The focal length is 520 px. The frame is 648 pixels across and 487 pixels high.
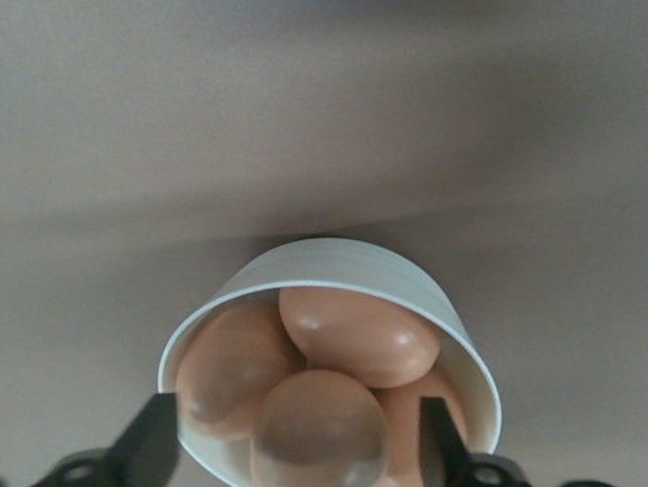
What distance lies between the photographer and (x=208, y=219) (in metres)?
0.20

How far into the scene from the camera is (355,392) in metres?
0.16

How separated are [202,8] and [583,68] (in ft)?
0.39

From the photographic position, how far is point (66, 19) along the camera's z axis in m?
0.17

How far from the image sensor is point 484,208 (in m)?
0.18

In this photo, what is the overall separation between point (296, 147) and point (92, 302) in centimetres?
12.2

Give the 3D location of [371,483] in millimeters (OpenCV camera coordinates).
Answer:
(14, 71, 154)

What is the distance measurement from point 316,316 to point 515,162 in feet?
0.28

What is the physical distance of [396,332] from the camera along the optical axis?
16.2cm

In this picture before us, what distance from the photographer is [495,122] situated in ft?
0.54

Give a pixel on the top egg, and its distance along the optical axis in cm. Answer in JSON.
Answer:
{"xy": [319, 443], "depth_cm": 14.9}

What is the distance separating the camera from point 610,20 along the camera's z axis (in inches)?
5.71

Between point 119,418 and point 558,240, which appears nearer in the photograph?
point 558,240

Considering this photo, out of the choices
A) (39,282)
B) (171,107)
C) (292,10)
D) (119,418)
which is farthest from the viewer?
(119,418)

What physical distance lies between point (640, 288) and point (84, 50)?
21.6cm

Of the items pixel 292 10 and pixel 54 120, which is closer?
pixel 292 10

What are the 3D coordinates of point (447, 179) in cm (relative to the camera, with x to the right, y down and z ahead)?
(4.3, -2.2, 17.8)

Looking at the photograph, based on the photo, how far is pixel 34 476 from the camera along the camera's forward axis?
313 millimetres
